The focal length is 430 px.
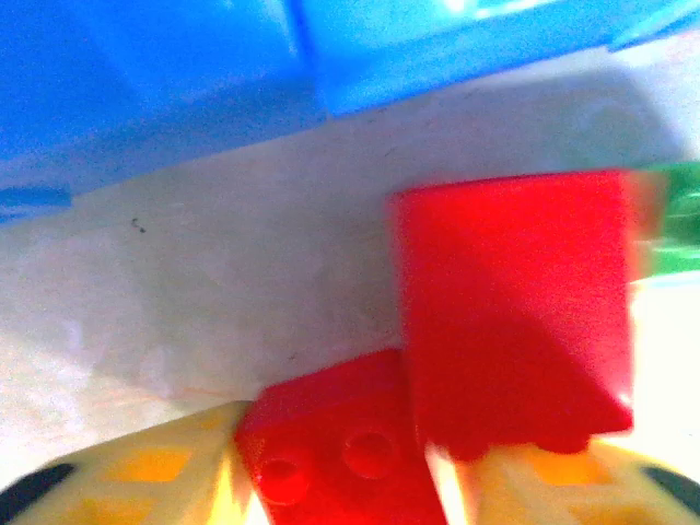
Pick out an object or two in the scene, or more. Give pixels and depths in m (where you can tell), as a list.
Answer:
- red two-stud brick [328, 432]: 0.073 m
- larger red brick [514, 306]: 0.059 m
- blue tray [164, 98]

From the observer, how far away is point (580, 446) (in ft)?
0.224

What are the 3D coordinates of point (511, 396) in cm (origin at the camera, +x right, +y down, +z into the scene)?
(2.3, 1.9, 6.2)

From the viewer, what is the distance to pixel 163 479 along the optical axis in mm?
65

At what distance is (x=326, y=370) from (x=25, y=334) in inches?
2.60

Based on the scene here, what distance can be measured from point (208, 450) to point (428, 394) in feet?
0.119

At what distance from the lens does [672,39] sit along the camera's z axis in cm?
8.3

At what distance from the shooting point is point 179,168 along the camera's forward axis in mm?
87

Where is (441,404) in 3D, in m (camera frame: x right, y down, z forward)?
(0.013, 0.021, 0.063)

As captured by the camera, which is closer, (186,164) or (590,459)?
(590,459)

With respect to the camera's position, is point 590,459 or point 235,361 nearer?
point 590,459

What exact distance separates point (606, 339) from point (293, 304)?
0.189 feet

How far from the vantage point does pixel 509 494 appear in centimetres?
6.2

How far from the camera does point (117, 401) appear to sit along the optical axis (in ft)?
0.313

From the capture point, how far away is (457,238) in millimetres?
59

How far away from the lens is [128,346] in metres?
0.093

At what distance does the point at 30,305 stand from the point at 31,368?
0.047 ft
